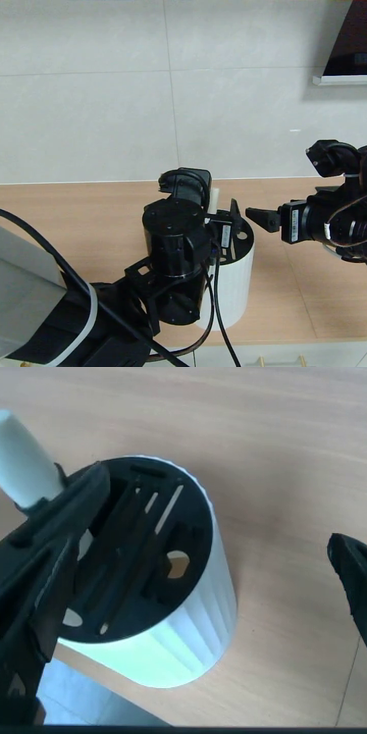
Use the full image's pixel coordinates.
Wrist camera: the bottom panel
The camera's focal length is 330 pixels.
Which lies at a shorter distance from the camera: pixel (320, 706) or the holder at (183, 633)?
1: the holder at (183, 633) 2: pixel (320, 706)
1
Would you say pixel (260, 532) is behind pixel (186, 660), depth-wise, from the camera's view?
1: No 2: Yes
2
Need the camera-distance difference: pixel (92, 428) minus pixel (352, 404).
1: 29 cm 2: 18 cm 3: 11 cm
3
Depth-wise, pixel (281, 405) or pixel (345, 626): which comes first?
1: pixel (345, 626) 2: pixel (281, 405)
1
